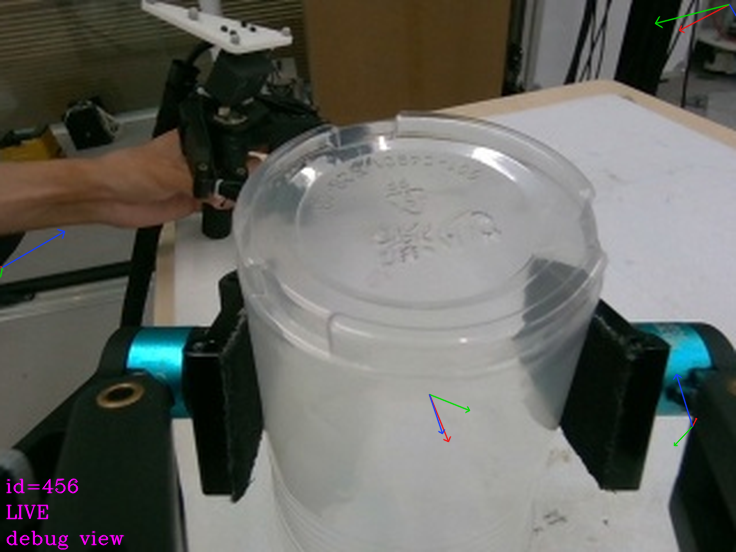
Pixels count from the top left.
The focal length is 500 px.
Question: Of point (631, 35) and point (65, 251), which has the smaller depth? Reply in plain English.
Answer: Pretty sure it's point (631, 35).

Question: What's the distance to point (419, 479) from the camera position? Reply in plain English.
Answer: 0.079 m.

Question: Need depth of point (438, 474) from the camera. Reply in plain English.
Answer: Looks like 0.079 m.

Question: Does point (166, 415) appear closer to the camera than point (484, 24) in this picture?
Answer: yes

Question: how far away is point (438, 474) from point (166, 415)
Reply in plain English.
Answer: Approximately 0.042 m.

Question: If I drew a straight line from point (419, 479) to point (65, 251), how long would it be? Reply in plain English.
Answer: It's about 1.687 m.

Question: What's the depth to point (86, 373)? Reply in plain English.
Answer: The camera is 1.129 m from point (86, 373).

